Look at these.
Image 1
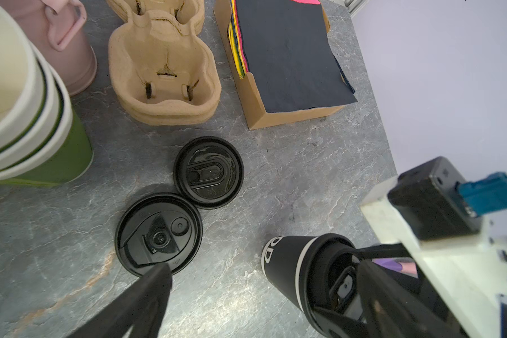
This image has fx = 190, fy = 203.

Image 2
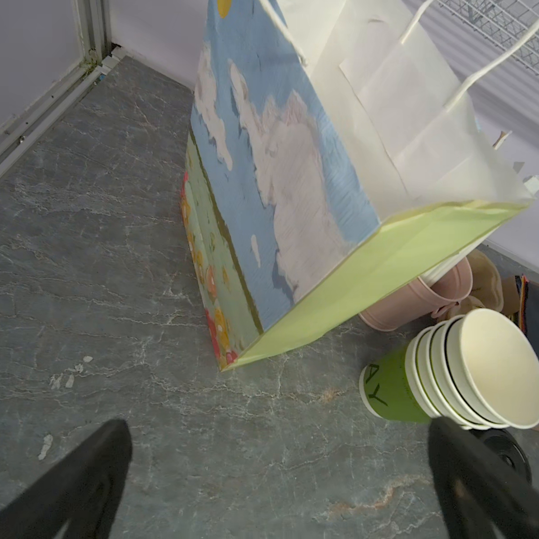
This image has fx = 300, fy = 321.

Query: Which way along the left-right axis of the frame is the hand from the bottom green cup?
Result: left
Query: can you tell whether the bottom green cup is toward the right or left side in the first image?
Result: left
